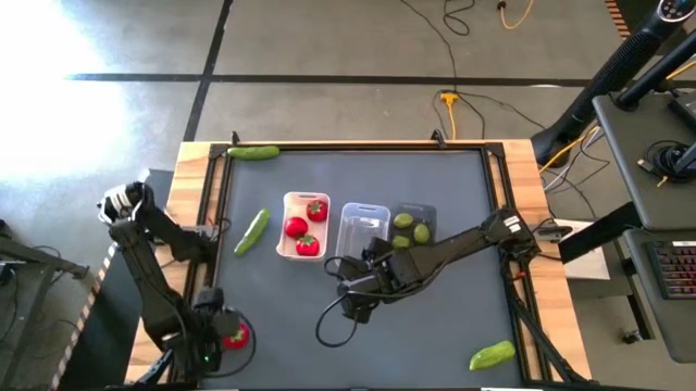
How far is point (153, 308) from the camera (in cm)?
63.0
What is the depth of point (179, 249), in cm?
88.2
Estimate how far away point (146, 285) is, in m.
0.634
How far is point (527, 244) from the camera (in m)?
0.653
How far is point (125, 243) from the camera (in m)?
0.630
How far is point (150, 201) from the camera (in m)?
0.687
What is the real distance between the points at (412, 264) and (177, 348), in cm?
47.4
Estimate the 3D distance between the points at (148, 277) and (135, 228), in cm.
9.3
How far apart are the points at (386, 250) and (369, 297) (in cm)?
17.9
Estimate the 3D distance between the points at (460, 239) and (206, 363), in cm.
54.0
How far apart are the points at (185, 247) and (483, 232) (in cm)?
71.2
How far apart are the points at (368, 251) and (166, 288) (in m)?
0.409
